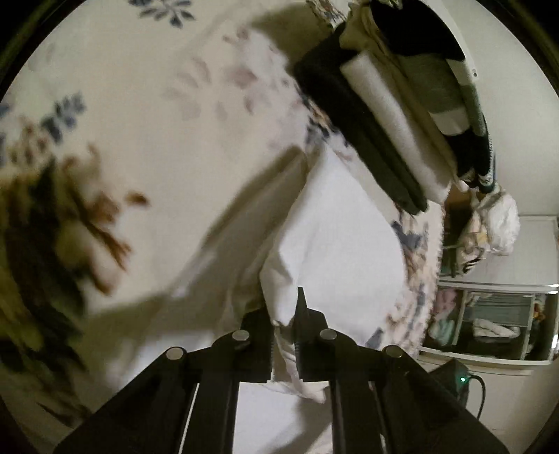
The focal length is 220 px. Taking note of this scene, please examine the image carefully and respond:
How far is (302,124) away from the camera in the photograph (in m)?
0.186

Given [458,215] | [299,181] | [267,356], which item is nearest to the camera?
[267,356]

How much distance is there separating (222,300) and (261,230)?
5.7 cm

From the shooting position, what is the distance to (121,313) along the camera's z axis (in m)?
0.094

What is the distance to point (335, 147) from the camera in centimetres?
21.6

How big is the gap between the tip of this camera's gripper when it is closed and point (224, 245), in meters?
0.046

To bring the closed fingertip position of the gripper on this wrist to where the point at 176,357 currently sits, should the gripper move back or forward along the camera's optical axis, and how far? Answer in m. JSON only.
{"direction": "back", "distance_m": 0.069}

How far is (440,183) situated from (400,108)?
139 millimetres

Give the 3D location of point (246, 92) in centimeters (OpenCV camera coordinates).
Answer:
(-2.7, -11.9, 14.7)

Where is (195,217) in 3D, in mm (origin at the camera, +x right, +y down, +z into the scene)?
(-52, -12, 127)

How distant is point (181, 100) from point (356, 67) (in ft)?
0.546

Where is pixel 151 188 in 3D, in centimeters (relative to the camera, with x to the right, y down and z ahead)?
(-7.6, -2.8, 10.9)

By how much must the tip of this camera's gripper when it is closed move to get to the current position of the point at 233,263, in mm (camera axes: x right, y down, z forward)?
(-30, -16, 10)

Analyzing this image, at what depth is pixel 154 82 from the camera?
0.101m

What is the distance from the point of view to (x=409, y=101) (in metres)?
0.174

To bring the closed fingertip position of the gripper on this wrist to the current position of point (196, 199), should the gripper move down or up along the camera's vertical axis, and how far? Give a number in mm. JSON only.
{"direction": "up", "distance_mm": 57}

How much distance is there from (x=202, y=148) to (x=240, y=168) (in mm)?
32

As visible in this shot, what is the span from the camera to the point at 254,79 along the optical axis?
15.1 centimetres

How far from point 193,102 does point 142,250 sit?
0.106m

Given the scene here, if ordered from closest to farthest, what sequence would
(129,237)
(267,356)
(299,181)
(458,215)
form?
(267,356) < (129,237) < (299,181) < (458,215)

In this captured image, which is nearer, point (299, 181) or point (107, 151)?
point (107, 151)

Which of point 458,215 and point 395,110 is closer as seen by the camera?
point 395,110

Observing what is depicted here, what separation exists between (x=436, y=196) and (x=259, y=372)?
339 millimetres

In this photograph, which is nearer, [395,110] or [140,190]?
[140,190]

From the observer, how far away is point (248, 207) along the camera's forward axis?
14.8 centimetres

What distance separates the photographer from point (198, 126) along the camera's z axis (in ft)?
0.411

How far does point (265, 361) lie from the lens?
7.0cm
